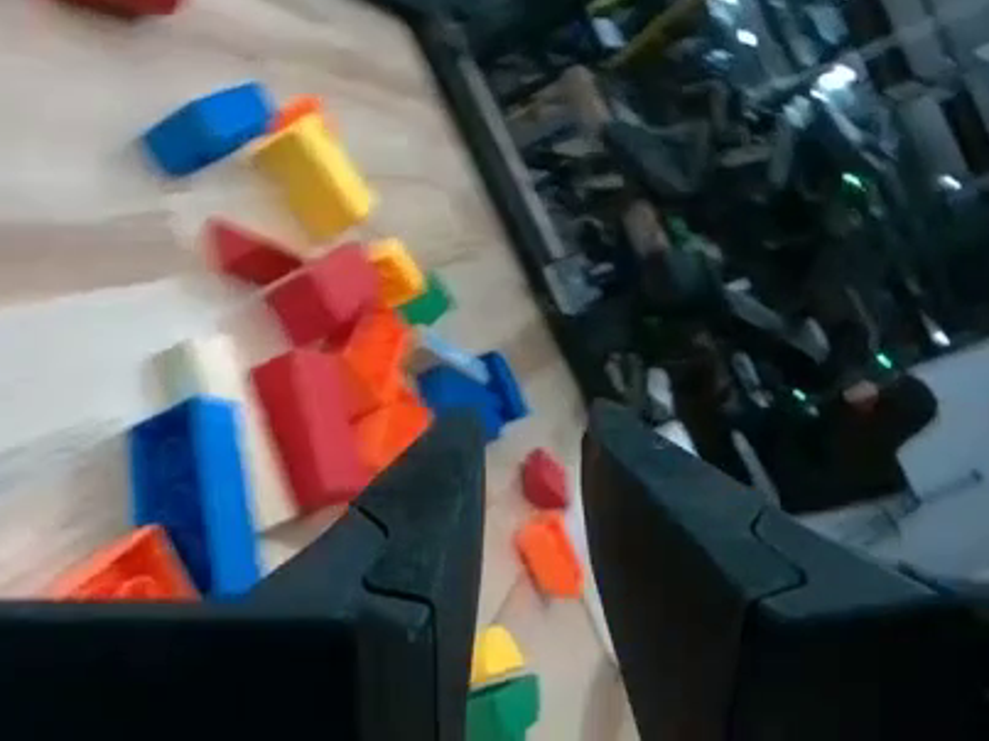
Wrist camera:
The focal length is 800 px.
Query: Is it the red block at pixel (303, 386) or the blue brick at pixel (187, 474) that is farther from the gripper's fingertips?
Result: the red block
Query: What is the depth of the orange brick at pixel (548, 553) relative to the blue brick at pixel (187, 474), as seen from the camera: closer or farther?
Result: farther
Query: in this photo, which way does the orange brick at pixel (548, 553) have to slide to end up at the blue brick at pixel (187, 474): right or left?
Result: left
